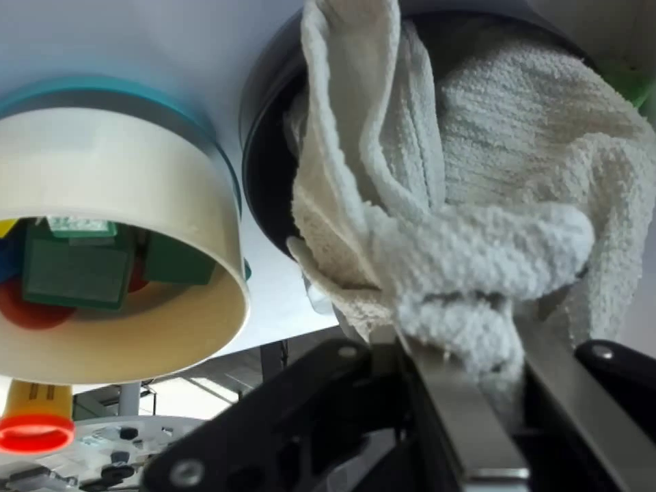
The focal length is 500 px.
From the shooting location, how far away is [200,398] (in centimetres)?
311.5

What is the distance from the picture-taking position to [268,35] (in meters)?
0.214

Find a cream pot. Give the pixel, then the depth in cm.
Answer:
(80, 170), 18.2 cm

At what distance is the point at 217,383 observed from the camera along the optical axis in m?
3.109

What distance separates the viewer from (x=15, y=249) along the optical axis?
0.222 m

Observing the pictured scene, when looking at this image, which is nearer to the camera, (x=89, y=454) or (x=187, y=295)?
(x=187, y=295)

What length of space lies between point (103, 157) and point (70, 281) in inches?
2.38

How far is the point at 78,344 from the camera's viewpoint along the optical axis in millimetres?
252

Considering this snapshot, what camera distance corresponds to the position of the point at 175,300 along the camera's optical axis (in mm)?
264

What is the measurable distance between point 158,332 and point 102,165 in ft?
0.342

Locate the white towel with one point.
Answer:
(525, 137)

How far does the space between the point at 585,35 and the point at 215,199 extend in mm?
199

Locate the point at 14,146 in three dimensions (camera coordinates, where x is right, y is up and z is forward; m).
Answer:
(-0.113, 0.036, 0.186)

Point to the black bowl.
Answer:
[272, 163]

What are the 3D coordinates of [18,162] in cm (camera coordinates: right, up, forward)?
(-10.8, 2.9, 18.1)

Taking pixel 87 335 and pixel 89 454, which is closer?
pixel 87 335

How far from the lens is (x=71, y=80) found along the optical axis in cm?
21.4

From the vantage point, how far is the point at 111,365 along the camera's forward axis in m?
0.251

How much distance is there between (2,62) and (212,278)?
12.3 cm

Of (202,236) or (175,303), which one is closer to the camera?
(202,236)
